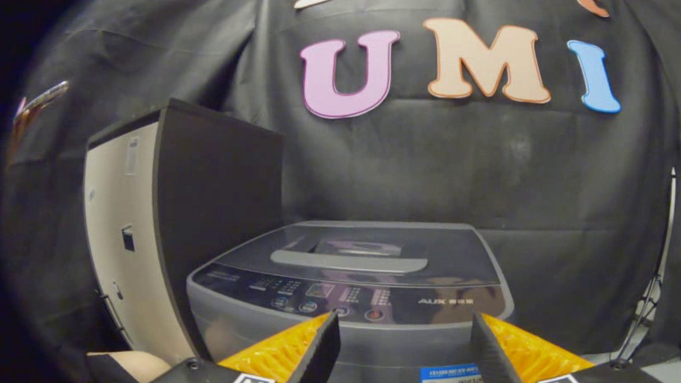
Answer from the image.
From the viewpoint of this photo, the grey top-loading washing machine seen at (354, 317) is 8.2 in away.
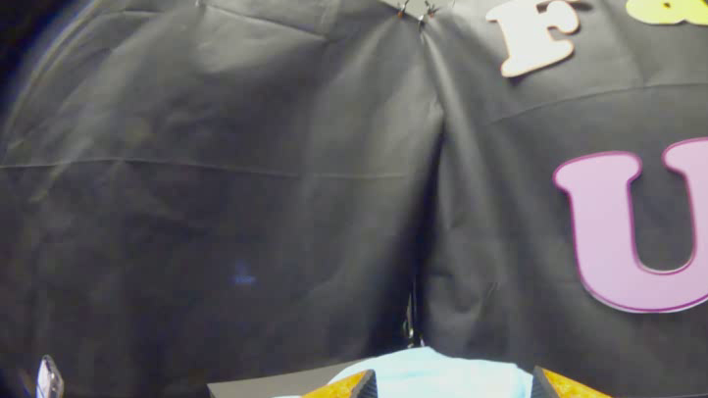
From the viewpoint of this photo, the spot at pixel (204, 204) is 18.7 in away.
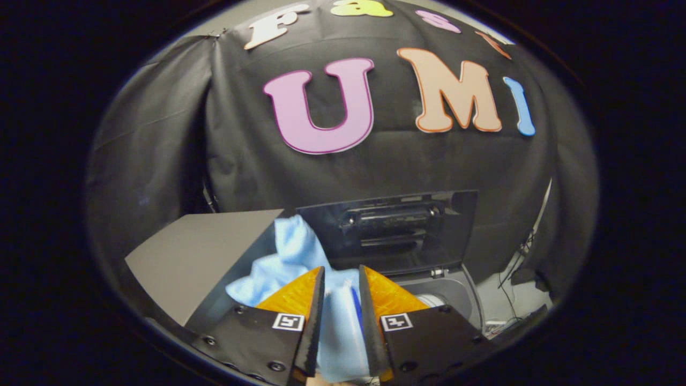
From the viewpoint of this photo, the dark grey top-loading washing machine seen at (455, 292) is 10.9 in away.
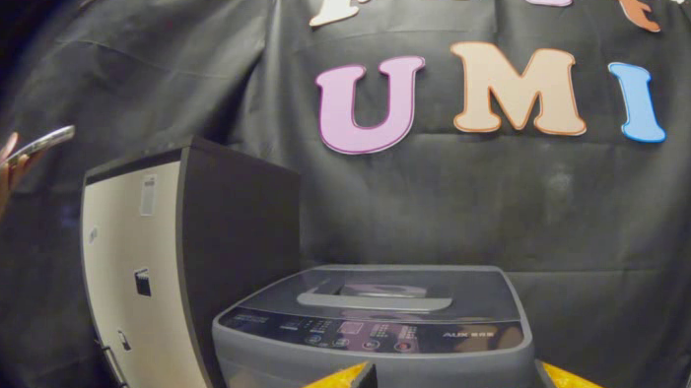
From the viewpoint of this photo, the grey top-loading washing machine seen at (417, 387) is 8.9 in away.
